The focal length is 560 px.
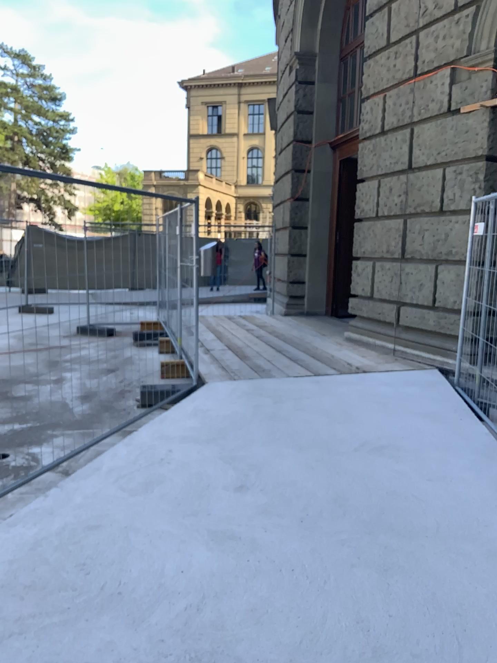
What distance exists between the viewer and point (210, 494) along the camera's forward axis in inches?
125

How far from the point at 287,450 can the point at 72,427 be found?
2000 millimetres

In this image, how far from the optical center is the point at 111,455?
3.71 m

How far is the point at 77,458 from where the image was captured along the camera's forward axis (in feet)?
13.2

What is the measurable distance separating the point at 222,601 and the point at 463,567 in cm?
109

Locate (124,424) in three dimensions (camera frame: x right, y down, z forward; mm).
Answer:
(-1058, 863, 4781)

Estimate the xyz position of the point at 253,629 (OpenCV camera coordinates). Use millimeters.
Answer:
(24, 1175, 2146)

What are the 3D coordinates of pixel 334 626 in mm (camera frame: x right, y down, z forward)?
(334, 1170, 2154)

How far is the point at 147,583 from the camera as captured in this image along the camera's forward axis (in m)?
2.41

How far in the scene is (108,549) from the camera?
104 inches

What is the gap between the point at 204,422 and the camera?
4.33m

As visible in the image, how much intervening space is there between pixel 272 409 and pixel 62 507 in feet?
6.62

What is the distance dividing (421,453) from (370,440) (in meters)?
0.37

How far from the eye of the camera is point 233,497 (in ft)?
10.3

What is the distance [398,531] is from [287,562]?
0.63 metres

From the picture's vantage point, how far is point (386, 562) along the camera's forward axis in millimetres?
2541

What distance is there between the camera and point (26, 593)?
2352mm
